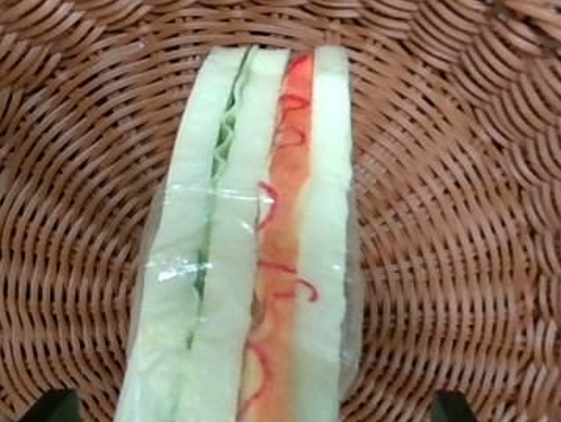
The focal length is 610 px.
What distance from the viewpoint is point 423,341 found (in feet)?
0.76

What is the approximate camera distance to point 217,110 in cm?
17.9

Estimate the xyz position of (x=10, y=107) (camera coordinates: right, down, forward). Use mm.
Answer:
(-97, -37, 221)

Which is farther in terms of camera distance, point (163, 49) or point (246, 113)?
point (163, 49)

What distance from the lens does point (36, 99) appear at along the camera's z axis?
0.736ft

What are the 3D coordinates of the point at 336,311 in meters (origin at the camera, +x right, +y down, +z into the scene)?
(0.014, 0.024, 0.147)

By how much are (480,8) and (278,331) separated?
0.11 m

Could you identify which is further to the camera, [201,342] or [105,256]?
[105,256]

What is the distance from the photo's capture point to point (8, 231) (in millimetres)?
233

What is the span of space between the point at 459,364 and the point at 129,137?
0.15 m

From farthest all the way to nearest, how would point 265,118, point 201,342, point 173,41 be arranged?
point 173,41 > point 265,118 > point 201,342

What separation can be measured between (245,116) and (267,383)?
0.08 metres

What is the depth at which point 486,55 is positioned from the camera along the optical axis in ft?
0.63

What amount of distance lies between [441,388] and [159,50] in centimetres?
16.7

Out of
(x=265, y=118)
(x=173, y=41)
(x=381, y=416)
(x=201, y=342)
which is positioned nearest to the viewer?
(x=201, y=342)

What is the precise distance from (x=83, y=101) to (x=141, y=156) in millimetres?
29

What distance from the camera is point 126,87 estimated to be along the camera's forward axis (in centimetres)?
22.4

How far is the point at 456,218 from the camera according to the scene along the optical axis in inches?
8.77

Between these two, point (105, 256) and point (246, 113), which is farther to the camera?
point (105, 256)

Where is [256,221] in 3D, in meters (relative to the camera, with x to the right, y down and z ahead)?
(-0.006, 0.003, 0.157)

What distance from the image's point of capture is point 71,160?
229 mm

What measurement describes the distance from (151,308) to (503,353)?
0.15 metres

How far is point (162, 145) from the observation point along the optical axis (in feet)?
0.74
